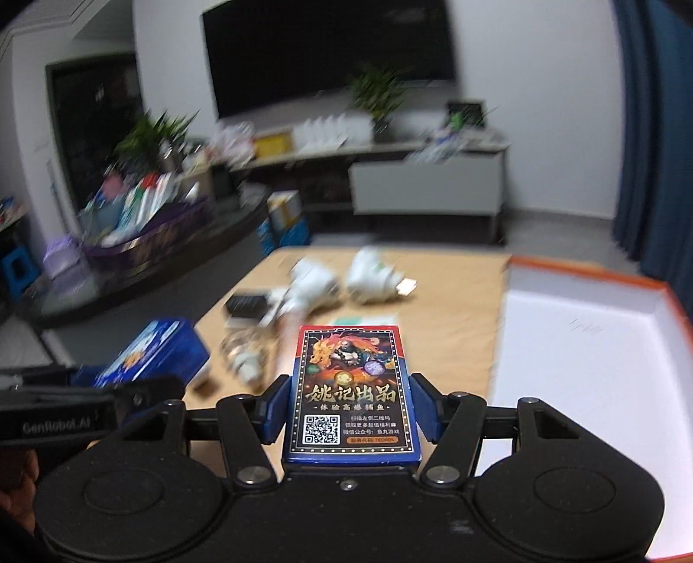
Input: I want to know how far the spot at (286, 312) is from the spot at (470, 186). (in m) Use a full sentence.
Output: The distance separating the spot at (286, 312) and the spot at (470, 186) is roughly 1.058 metres.
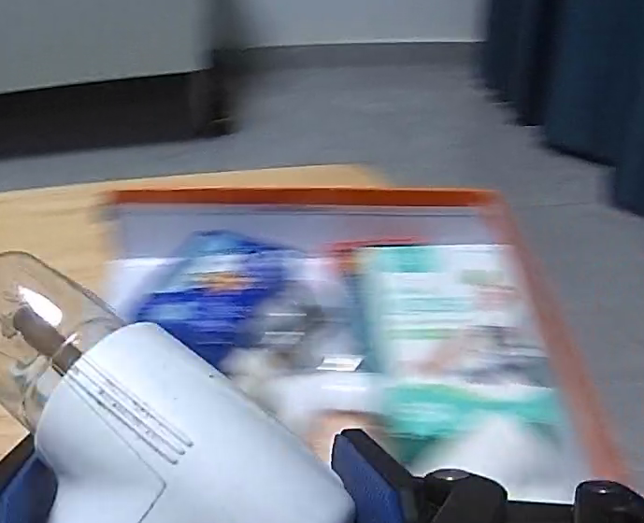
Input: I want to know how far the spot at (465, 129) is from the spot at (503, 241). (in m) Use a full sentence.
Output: The distance separating the spot at (465, 129) and the spot at (503, 241) is roughly 1.237 metres.
